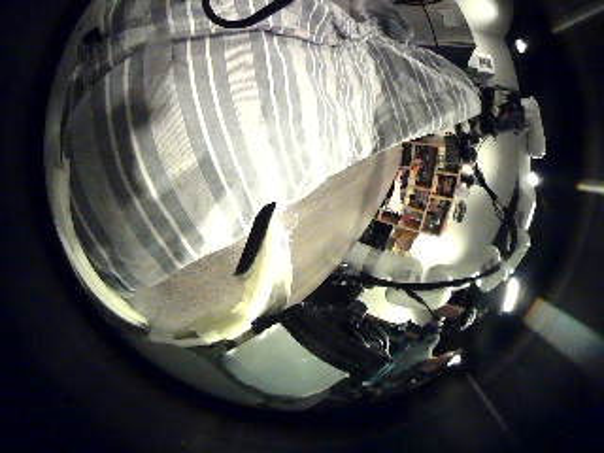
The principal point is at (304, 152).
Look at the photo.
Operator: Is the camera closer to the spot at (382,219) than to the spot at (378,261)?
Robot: no
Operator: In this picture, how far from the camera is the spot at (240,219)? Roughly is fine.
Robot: The depth is 10 centimetres.
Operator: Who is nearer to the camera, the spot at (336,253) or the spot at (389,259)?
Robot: Going with the spot at (336,253).
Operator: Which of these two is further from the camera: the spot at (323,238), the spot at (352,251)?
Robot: I'd go with the spot at (352,251).
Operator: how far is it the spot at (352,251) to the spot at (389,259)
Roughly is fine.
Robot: It's about 13 centimetres.
